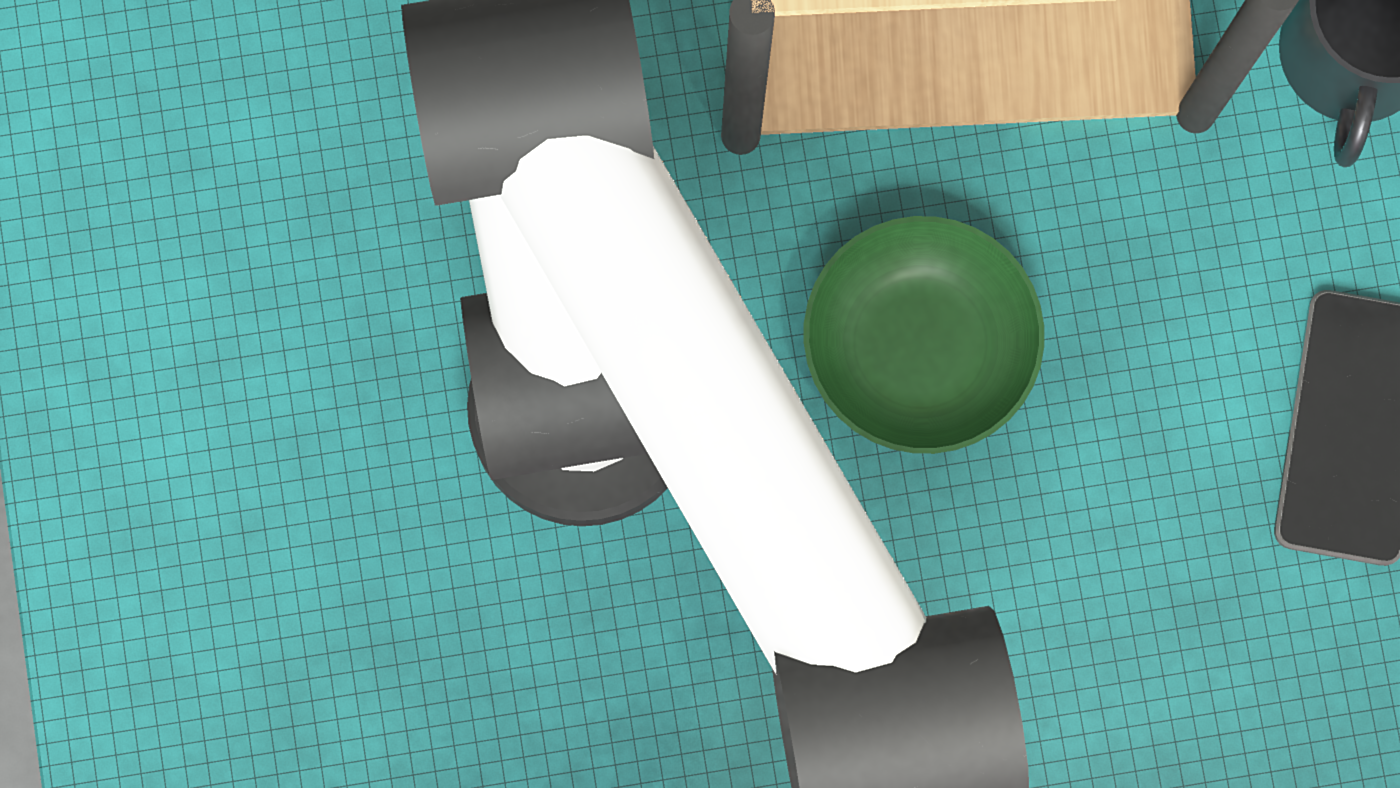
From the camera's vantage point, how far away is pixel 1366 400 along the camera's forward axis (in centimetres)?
177.2

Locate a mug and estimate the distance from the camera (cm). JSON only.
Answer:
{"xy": [1335, 80], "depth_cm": 174.3}

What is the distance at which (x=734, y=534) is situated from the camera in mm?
1454

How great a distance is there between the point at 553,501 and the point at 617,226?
31.2 cm

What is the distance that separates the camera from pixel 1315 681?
175.7 cm

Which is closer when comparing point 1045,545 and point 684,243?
point 684,243

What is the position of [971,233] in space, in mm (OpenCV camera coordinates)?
(145, -86, 1762)

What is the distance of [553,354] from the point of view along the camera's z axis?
61.82 inches

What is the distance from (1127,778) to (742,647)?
0.216m

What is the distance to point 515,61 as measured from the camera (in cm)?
144.4

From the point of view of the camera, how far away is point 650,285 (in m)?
1.452

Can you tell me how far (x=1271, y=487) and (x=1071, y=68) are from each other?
0.252m

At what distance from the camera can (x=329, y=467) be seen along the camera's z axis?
5.805 feet

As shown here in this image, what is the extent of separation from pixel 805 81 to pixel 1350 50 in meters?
0.300

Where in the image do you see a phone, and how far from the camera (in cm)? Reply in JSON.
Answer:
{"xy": [1345, 434], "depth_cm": 176.9}

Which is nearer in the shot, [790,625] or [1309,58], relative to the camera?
[790,625]

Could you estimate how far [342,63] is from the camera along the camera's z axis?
1.804m

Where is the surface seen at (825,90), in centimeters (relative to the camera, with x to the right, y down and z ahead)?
(6.8, -16.6, 179.6)

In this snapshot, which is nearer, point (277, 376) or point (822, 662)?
point (822, 662)
